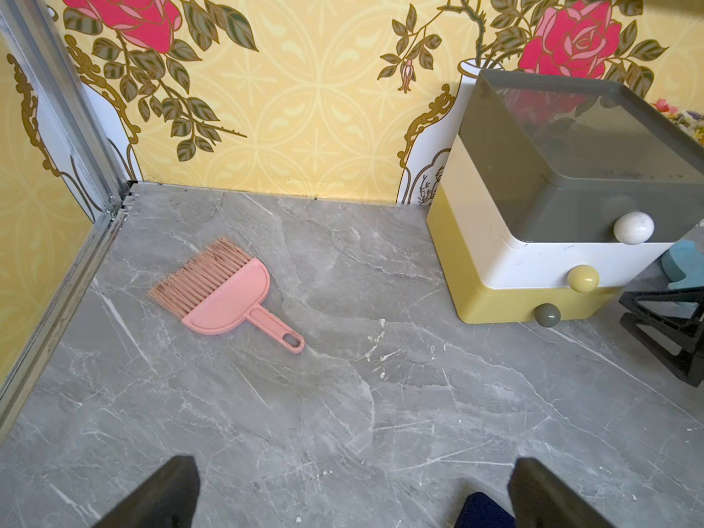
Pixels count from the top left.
Centering the tool tip on the white knob calls for a sideways translation of 25.7 cm right.
Along where the gripper points, the separation between its tips and the white knob is 22.6 cm.
